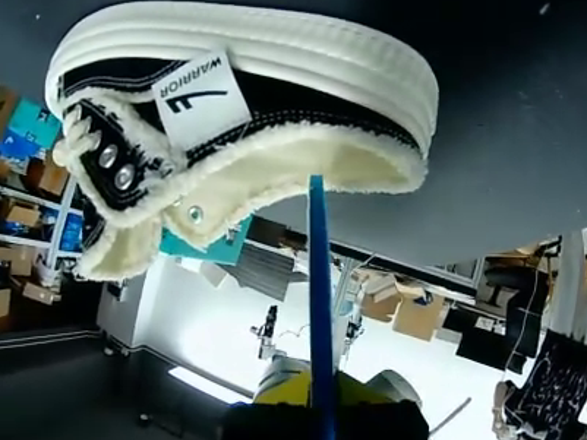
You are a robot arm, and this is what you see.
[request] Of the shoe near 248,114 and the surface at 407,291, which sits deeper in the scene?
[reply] surface at 407,291
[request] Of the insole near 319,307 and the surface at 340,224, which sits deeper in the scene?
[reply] surface at 340,224
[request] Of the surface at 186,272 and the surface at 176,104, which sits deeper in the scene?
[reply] surface at 186,272
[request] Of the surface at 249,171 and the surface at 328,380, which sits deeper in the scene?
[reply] surface at 249,171
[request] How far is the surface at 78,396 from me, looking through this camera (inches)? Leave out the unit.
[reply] 102.1
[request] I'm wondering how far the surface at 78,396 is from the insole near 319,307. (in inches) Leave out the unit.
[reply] 164.7
